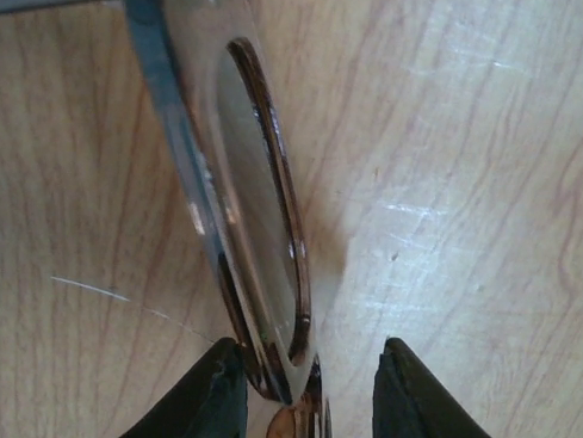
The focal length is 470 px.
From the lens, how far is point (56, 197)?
0.092m

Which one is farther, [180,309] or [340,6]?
[180,309]

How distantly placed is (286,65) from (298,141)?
15mm

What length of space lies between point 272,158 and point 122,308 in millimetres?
51

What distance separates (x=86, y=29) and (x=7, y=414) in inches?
3.69

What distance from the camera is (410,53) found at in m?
0.086

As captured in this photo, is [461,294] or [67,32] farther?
[461,294]

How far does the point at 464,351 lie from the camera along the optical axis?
0.400 ft

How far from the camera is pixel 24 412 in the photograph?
116 mm

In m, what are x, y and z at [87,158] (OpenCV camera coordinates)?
(-0.039, -0.012, 0.089)

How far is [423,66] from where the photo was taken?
0.285 ft

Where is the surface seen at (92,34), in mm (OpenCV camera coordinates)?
(-34, -32, 79)

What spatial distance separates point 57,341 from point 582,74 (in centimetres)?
12.6

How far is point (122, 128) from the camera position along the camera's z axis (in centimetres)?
8.7

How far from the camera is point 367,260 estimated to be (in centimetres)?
10.6

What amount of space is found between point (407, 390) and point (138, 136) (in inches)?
2.53

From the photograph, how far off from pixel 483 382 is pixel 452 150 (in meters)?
0.070

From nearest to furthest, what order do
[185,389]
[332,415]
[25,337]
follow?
[185,389]
[25,337]
[332,415]

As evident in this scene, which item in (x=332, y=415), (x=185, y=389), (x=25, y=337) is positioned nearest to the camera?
(x=185, y=389)

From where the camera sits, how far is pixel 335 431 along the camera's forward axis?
0.130 m

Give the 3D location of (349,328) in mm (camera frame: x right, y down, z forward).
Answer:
(14, 27, 115)

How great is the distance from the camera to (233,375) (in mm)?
80

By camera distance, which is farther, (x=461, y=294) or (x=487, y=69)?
(x=461, y=294)
